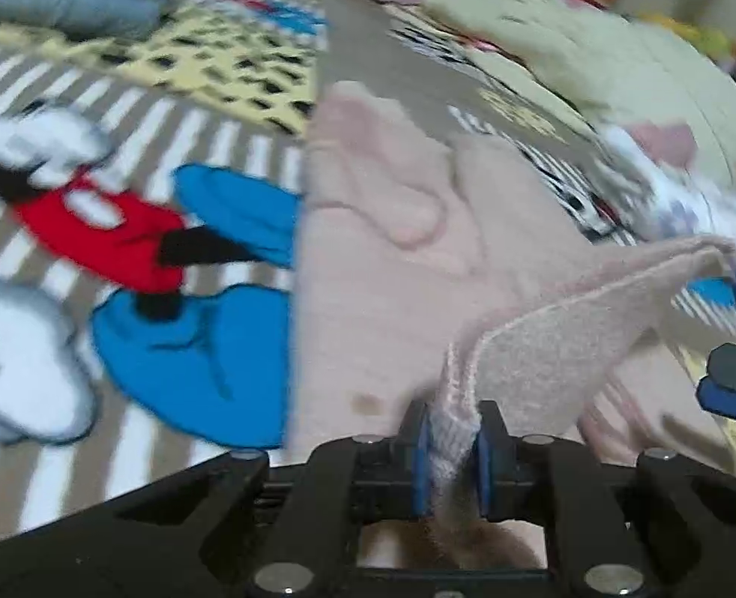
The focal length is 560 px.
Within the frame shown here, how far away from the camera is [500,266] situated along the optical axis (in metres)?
0.311

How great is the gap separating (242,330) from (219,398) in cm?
3.6

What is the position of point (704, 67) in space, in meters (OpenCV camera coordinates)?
(0.689, -0.492, 0.939)

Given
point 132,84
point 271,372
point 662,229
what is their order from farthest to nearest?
point 662,229 > point 132,84 > point 271,372

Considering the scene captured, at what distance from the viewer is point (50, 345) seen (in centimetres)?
16.8

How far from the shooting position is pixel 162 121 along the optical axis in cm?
31.3

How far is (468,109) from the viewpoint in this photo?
0.671 metres

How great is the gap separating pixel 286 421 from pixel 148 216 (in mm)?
119

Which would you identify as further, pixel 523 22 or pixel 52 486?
pixel 523 22

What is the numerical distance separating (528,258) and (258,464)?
274 mm

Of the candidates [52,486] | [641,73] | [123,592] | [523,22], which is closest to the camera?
[123,592]

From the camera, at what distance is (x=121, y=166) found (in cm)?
26.0

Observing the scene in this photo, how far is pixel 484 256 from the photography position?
31.1cm

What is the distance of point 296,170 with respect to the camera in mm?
341

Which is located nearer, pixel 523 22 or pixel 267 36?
pixel 267 36

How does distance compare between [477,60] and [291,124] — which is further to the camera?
[477,60]

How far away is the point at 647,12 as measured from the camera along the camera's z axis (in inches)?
63.76

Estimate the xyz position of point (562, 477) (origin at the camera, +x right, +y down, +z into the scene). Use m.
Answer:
(0.031, 0.030, 0.085)

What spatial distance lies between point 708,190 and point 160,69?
0.667 m

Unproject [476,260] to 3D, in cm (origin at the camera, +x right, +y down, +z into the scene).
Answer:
(6.0, -2.2, 30.6)

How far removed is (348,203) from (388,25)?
819mm

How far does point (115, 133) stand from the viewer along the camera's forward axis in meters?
0.281

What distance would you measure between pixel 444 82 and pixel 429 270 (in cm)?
55.7
